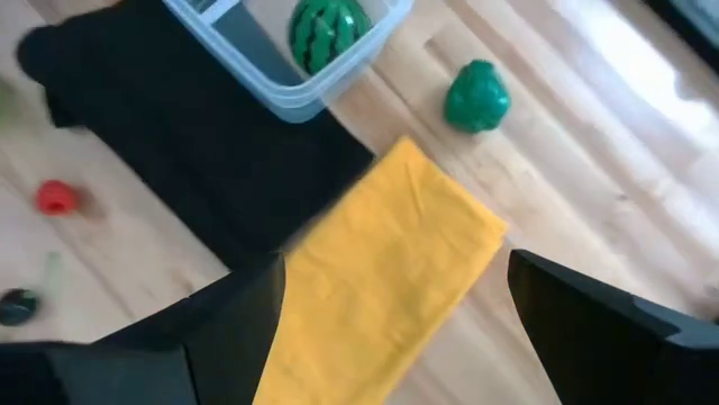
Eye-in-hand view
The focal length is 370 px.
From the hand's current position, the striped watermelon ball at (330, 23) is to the left.
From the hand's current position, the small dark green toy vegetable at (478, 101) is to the right.
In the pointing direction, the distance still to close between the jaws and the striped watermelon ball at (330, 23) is 17 cm.
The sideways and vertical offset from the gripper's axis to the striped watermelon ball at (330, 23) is 4 cm left and 8 cm up.
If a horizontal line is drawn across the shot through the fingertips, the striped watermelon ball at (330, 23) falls above it.
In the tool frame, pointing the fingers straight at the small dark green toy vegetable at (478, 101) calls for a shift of 7 cm right and 3 cm up.
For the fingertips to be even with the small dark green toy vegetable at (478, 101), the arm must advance 18 cm.
